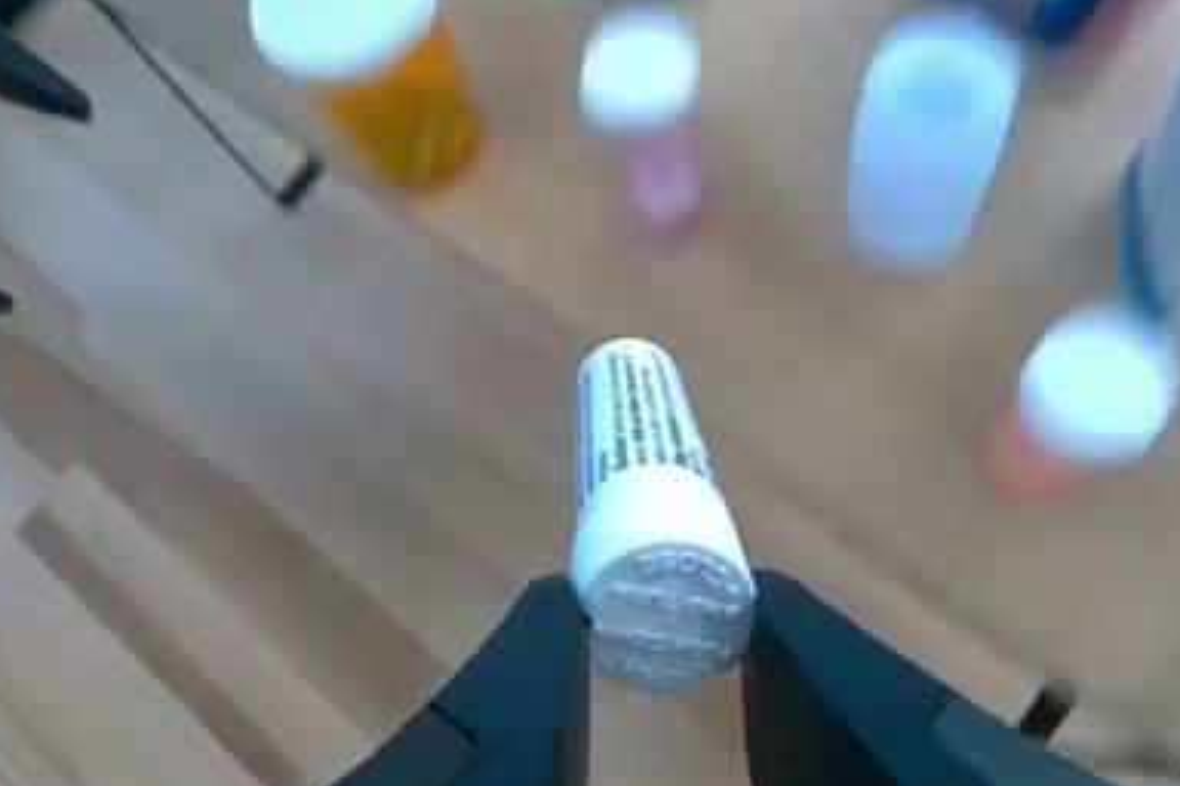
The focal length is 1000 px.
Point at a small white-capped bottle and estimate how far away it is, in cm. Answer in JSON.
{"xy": [659, 569], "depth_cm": 9.8}
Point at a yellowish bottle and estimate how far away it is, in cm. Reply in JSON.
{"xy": [351, 32], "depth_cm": 23.6}
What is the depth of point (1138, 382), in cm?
18.5
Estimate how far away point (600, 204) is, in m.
0.28
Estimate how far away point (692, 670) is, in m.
0.10
